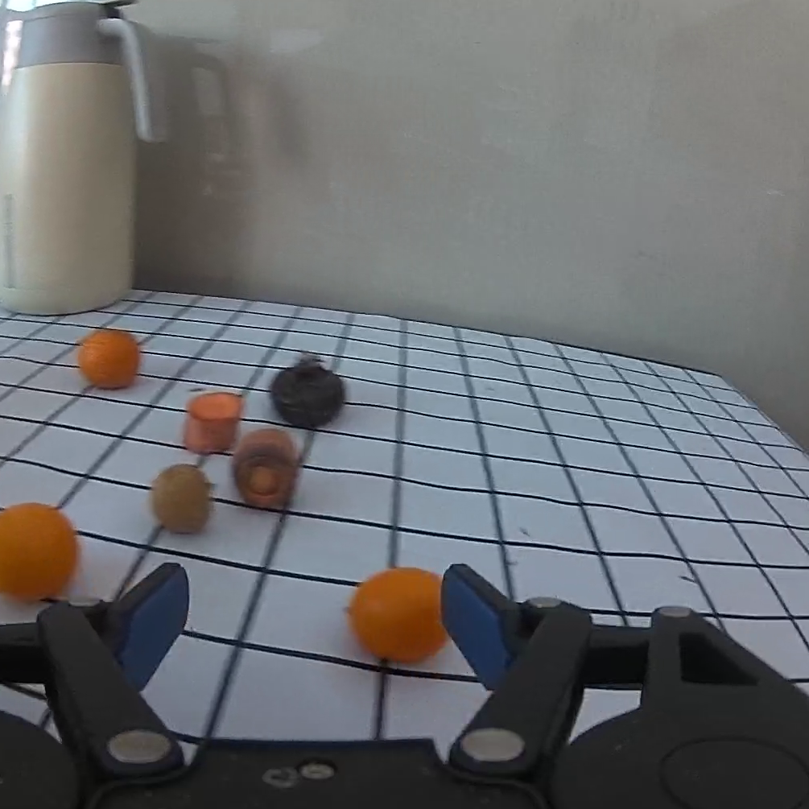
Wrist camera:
(1) What depth does the camera see the dark round fruit seen at (307, 393) at? No need to be exact.
Solution: From the look of it, the dark round fruit seen at (307, 393) is 0.32 m from the camera.
(2) What gripper opening do I need for the dark round fruit seen at (307, 393)? No need to be exact.
Solution: The true width of the dark round fruit seen at (307, 393) is 0.04 m.
(3) How wide do my fingers need to spread to hold the kiwi-like fruit seen at (182, 491)? No need to be exact.
Solution: From the image, the width of the kiwi-like fruit seen at (182, 491) is estimated at 0.02 m.
(4) In terms of depth, which comes first from the camera: the small orange seen at (393, 611) or the grey lid seen at (61, 33)?
Solution: Checking the small orange seen at (393, 611) against the grey lid seen at (61, 33), the one with less depth is the small orange.
